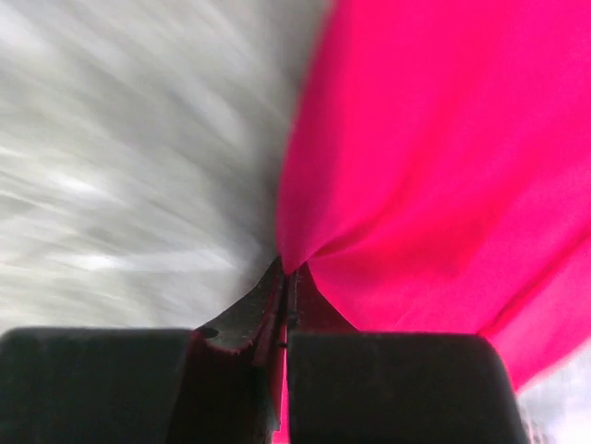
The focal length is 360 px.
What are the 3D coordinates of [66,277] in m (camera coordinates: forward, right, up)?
(0.137, -0.090, -0.022)

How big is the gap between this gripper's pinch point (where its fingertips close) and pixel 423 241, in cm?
5.8

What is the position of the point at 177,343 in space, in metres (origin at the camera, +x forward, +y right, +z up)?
(0.033, -0.011, -0.011)

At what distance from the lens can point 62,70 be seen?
9.1 centimetres

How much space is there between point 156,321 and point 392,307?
112 millimetres

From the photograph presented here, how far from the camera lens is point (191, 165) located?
11.6 cm

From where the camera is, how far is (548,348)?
250mm

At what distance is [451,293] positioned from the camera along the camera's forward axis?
0.184 meters

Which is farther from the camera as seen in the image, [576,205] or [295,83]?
[576,205]

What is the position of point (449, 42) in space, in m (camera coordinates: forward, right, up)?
(0.102, 0.042, 0.051)

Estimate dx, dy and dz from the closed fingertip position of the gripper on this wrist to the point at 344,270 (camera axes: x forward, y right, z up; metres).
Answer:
(0.006, 0.023, -0.003)

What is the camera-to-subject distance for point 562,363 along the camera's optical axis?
0.274 m

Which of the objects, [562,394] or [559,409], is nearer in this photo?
[562,394]

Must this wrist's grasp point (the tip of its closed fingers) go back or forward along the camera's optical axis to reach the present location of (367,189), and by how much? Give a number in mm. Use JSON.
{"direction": "back", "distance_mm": 22}

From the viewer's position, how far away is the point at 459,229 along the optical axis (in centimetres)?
15.5

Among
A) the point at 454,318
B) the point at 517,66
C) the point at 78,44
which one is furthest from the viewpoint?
the point at 454,318

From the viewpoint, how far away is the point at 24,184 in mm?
109

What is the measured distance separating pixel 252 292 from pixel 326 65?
0.222 feet

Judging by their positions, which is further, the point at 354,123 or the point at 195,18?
the point at 354,123

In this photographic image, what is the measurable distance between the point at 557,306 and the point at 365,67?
0.199 m

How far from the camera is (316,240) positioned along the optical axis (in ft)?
0.451

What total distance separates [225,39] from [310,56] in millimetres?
23

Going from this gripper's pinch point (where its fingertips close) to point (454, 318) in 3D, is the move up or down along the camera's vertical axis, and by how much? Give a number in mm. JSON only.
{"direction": "down", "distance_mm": 36}

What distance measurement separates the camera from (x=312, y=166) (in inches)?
4.80

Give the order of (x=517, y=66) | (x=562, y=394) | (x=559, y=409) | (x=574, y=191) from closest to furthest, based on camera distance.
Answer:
(x=517, y=66), (x=574, y=191), (x=562, y=394), (x=559, y=409)

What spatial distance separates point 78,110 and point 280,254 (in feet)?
0.273

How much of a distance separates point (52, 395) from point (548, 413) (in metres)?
0.461
